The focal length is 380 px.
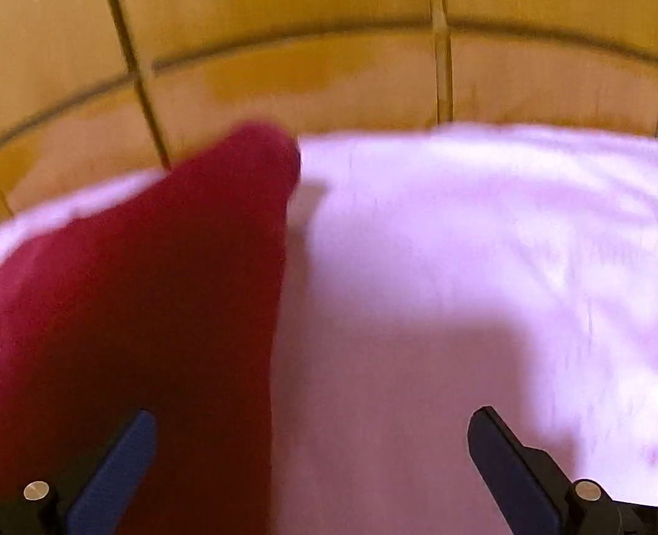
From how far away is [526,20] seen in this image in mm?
364

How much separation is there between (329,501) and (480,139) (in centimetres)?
36.3

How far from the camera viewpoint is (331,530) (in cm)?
13.0

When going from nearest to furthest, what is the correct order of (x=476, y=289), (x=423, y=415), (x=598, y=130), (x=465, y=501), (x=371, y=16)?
(x=465, y=501) < (x=423, y=415) < (x=476, y=289) < (x=371, y=16) < (x=598, y=130)

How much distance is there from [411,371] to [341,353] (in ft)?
0.124

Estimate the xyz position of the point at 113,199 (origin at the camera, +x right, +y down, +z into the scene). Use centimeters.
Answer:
(-25.8, -8.8, 40.5)

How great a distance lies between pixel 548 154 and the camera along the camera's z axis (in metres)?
0.335

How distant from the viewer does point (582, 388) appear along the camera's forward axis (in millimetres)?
157

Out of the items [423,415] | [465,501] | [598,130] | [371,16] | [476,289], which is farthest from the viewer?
[598,130]

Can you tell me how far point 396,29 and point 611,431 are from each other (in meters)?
0.453

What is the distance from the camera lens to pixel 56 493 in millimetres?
57

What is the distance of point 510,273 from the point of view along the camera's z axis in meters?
0.225

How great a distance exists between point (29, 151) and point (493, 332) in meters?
0.707

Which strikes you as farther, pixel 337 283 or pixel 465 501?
pixel 337 283

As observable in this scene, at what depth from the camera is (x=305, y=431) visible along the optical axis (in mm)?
165

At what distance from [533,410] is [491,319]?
0.060m

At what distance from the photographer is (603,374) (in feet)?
0.524

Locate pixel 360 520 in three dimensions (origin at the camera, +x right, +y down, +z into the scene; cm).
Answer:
(1.4, 10.2, 13.0)

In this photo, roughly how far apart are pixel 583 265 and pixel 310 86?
37.8 centimetres

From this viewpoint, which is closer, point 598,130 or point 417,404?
point 417,404

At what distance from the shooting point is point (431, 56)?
41.5cm

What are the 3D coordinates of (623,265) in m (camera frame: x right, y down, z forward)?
(0.213, -0.008, 0.216)

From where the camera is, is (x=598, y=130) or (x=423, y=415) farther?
(x=598, y=130)
